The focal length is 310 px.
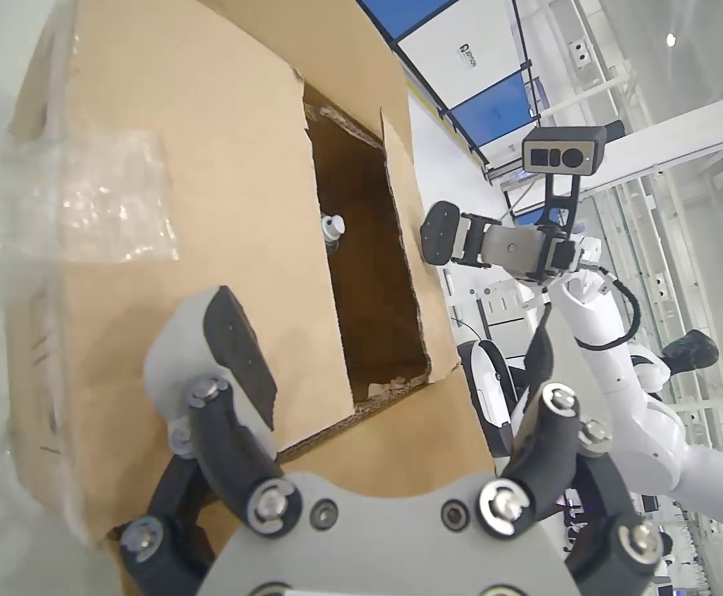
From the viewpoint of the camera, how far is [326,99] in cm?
23.6

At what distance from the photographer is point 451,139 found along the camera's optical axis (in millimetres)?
4132

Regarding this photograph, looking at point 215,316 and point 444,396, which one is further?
point 444,396

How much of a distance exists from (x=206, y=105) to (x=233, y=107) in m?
0.017

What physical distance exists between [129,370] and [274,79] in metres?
0.185

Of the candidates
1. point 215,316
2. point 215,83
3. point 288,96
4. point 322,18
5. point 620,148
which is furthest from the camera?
point 620,148

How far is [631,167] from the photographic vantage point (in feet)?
17.770

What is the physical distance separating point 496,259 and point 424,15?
320.2 centimetres

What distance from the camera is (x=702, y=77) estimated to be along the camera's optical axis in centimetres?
483.6

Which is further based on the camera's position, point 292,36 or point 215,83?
point 292,36

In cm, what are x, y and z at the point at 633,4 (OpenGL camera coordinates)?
(504.6, 554.8, -472.8)

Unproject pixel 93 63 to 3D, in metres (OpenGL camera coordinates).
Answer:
(-0.101, 0.088, -0.116)

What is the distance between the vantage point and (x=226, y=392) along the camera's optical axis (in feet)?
0.265

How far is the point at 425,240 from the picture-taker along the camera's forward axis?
0.910 feet

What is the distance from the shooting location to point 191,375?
84 mm

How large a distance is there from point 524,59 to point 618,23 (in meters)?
4.379

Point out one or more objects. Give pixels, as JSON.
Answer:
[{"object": "white-capped bottle", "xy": [332, 225]}]

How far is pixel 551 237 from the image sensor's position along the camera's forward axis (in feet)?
0.872
